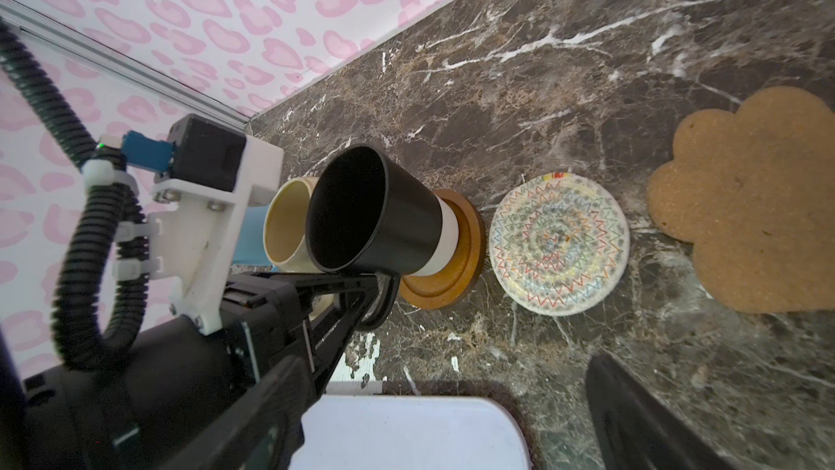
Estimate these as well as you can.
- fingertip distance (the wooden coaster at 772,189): 216 mm
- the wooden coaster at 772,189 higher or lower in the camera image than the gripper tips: higher
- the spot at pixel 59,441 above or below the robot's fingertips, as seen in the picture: below
